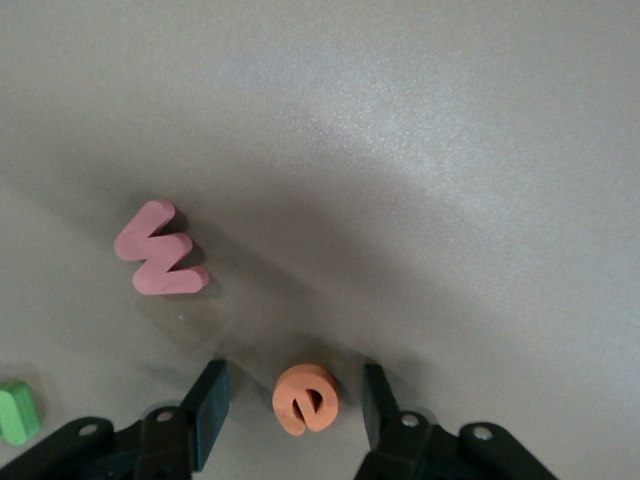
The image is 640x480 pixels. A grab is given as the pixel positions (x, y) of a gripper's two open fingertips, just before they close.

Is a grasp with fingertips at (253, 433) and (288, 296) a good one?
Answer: No

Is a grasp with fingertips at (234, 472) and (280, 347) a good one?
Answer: No

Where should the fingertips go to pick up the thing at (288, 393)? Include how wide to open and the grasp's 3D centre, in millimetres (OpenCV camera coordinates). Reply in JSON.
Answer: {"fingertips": [[246, 389], [364, 404]], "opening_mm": 47, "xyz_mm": [-7, 62, 153]}

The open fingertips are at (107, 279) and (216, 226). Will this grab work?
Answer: Yes

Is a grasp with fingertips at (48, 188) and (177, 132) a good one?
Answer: No

